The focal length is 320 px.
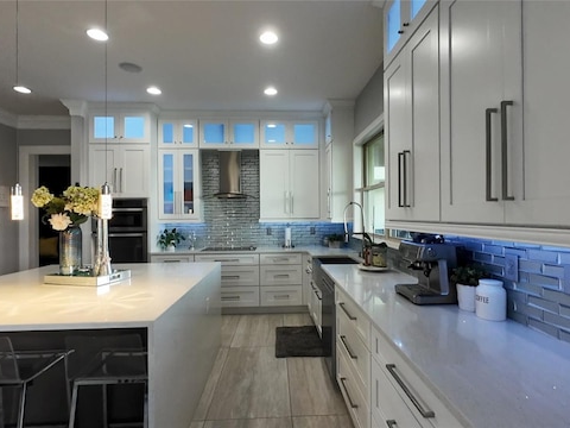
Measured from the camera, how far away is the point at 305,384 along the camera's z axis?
263 centimetres

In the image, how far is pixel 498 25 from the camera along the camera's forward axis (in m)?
1.00

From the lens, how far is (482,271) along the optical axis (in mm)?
1592

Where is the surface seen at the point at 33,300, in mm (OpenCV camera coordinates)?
(-1397, 478, 1789)

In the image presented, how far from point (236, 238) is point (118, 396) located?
3041 millimetres

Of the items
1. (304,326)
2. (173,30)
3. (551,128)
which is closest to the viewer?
(551,128)

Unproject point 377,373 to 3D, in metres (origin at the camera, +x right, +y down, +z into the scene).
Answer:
(0.43, 0.75, 1.50)

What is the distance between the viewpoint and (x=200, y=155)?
4606mm

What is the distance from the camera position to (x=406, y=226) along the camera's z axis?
5.72ft

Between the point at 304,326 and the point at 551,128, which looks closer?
the point at 551,128

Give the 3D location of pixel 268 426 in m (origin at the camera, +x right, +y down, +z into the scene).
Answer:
(-0.11, 1.40, 2.12)

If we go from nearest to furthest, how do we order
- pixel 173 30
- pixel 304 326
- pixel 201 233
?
pixel 173 30
pixel 304 326
pixel 201 233

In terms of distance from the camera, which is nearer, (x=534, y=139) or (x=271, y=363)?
(x=534, y=139)

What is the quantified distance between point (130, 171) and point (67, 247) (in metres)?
2.24

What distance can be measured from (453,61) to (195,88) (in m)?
3.12

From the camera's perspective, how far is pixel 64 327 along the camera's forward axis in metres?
1.40

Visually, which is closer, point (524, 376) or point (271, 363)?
point (524, 376)

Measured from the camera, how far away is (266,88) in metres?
3.72

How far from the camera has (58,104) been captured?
4.24 m

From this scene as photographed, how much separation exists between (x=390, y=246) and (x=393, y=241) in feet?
0.31

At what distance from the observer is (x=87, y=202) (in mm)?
2188

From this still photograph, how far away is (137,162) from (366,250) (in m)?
3.26

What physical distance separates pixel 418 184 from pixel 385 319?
671 millimetres
